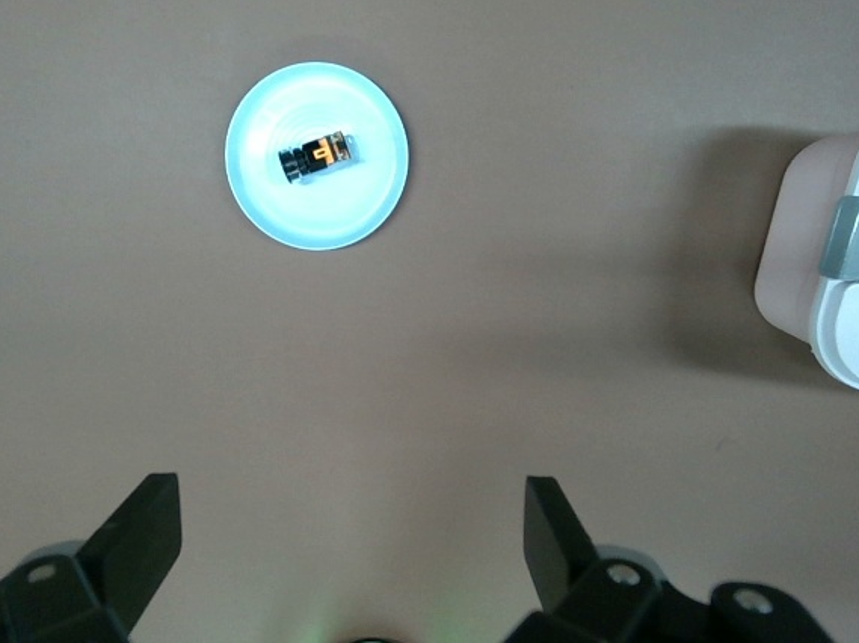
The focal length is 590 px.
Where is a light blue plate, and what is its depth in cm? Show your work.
Pixel: (310, 100)
Endpoints: (250, 90), (383, 222)
Span in the image = √((383 − 250)² + (222 − 90)²) = 187 px
Actual span ≈ 18.6 cm
Depth = focal length × actual span / span in the image = 590 × 18.6 / 187 = 58.7 cm
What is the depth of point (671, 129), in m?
0.585
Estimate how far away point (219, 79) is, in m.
0.595
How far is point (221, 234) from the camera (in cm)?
62.3
